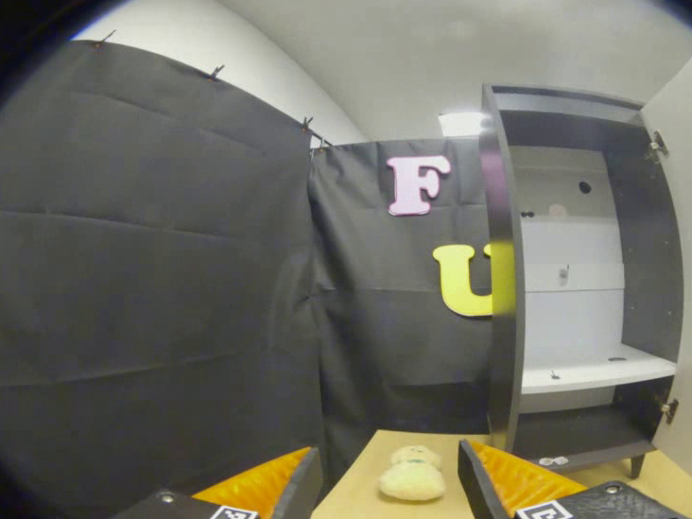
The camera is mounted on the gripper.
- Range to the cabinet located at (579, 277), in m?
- About 0.678 meters.
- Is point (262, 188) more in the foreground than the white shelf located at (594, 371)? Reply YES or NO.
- NO.
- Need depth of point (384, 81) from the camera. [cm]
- About 266.3 centimeters.
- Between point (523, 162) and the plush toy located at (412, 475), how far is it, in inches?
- About 41.6 inches.
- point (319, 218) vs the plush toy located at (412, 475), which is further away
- Point (319, 218).
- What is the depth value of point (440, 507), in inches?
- About 18.3 inches.
